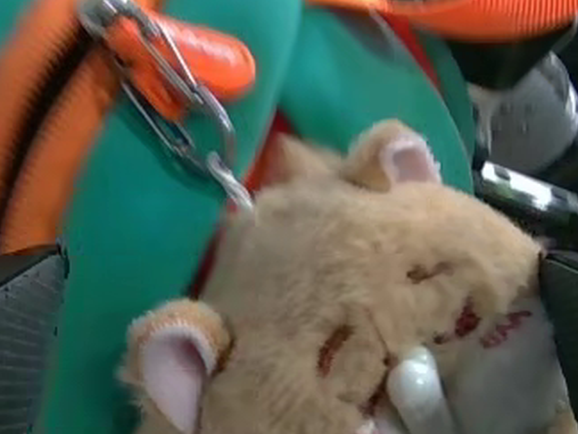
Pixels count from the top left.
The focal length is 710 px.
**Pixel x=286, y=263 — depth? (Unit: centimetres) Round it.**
It's 10 centimetres away.

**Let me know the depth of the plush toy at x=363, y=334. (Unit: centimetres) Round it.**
It's roughly 10 centimetres from the lens.

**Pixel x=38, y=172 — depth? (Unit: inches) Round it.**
I'd say 4 inches.

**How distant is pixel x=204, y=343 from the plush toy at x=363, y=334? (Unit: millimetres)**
Straight line: 22 millimetres.

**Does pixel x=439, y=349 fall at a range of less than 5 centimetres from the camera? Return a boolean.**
false

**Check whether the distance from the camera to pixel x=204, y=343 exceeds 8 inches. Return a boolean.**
false

